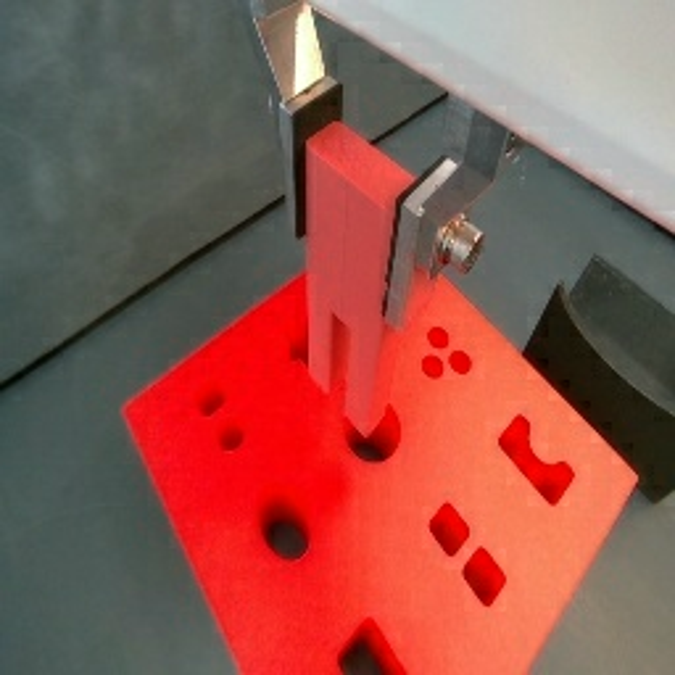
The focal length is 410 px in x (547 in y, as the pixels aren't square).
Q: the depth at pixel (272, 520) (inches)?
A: Somewhere near 10.2 inches.
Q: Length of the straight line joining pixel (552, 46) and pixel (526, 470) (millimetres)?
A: Estimated: 241 millimetres.
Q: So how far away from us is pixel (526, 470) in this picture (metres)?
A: Roughly 0.265 metres from the viewpoint.
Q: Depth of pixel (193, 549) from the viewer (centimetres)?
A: Roughly 22.0 centimetres from the viewpoint.
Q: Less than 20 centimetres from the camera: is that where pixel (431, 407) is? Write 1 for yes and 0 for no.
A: 0
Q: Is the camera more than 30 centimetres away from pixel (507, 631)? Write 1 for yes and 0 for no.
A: 0
